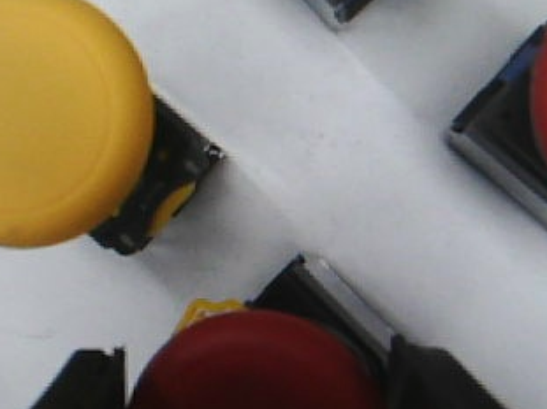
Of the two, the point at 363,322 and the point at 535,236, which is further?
the point at 535,236

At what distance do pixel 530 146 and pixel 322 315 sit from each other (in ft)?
0.162

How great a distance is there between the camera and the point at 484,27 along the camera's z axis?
0.193 m

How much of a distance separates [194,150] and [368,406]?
0.204 feet

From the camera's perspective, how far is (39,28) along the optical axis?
122mm

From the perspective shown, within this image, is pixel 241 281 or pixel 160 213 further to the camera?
pixel 241 281

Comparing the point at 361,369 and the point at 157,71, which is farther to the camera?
the point at 157,71

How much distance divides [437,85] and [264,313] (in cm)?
9.3

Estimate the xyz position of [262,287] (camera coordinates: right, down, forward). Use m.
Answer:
(-0.002, 0.019, 0.194)

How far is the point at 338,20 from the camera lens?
179mm

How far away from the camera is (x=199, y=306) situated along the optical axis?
19.0cm

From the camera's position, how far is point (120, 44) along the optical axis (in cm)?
12.3

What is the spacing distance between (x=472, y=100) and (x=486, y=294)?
44mm

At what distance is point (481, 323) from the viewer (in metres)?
0.191

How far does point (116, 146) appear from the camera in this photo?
121 millimetres

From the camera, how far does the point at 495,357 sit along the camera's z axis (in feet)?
0.626

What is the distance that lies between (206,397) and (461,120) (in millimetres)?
86

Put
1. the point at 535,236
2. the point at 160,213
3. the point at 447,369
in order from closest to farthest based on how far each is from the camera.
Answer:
the point at 447,369
the point at 160,213
the point at 535,236

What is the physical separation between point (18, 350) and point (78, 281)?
0.83 inches

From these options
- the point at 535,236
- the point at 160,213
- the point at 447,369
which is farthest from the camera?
the point at 535,236

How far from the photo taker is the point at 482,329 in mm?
191

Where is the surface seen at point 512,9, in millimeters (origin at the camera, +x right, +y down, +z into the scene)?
(53, -43, 193)

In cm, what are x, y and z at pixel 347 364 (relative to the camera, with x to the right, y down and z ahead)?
(1.0, 2.2, 11.7)
